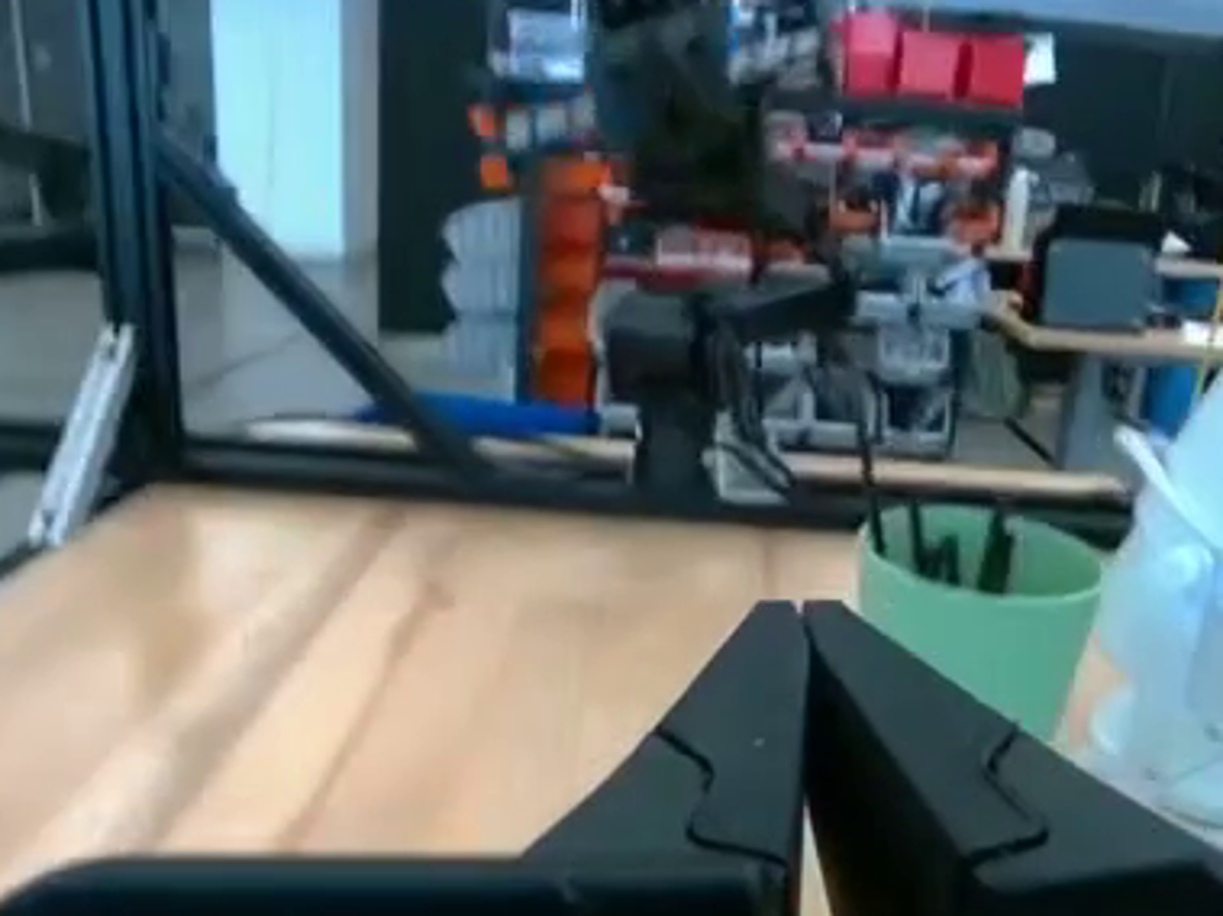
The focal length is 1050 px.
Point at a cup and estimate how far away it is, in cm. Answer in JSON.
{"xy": [979, 595], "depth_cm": 33.3}
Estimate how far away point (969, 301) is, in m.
2.169
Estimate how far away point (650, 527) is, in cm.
70.6
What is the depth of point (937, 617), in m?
0.341
